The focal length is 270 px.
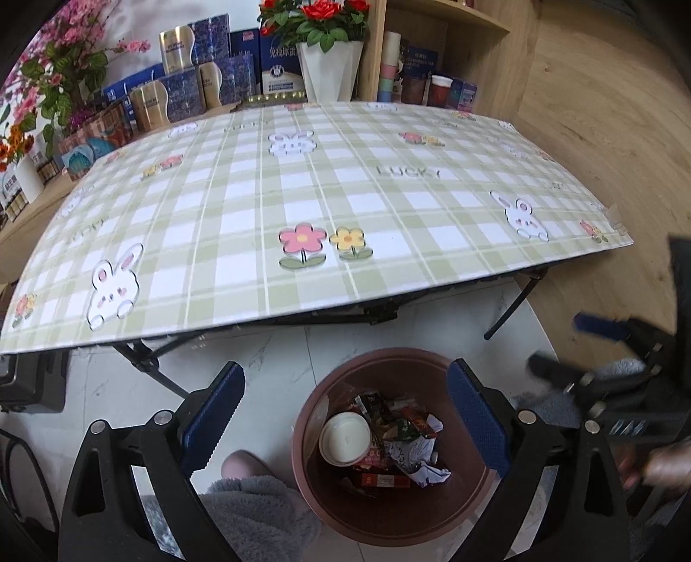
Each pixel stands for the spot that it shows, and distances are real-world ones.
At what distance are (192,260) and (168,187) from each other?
0.170m

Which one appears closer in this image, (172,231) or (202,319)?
(202,319)

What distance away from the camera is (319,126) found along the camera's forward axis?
0.403m

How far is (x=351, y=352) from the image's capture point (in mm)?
692

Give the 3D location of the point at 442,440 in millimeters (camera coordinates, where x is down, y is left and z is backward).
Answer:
(251, -162, -362)

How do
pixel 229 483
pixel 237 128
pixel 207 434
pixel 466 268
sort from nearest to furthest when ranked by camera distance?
pixel 207 434 → pixel 466 268 → pixel 229 483 → pixel 237 128

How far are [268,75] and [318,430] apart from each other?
96.8cm

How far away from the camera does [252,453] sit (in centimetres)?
51.5

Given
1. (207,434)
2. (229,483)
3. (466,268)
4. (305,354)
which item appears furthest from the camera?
(305,354)

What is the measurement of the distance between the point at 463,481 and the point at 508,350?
561 mm

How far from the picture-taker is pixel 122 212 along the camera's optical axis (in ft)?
0.839

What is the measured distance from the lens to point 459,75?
0.682 m

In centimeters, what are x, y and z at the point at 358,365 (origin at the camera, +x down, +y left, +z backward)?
(9.9, -1.9, -32.8)

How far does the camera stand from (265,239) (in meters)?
0.227

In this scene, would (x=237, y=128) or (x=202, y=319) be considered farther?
(x=237, y=128)

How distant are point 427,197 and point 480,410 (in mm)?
257

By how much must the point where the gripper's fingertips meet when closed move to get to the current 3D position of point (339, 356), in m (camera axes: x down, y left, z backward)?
(0.146, 0.011, -0.554)

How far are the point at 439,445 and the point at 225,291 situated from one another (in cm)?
39.4

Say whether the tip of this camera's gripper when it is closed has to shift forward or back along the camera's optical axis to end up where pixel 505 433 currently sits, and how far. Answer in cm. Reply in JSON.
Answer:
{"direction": "back", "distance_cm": 7.2}

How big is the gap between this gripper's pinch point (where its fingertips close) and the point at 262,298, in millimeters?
89

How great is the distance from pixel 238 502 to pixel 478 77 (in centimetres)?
121.3

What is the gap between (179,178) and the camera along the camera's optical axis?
0.299 meters

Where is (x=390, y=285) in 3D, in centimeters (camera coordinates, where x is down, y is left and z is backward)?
(-0.1, -3.6, -20.4)

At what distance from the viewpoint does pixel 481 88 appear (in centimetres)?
61.7

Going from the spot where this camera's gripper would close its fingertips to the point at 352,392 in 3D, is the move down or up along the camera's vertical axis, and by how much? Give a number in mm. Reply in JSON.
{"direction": "down", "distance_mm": 126}

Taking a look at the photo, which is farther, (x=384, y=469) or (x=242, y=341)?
(x=242, y=341)

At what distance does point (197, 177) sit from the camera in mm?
296
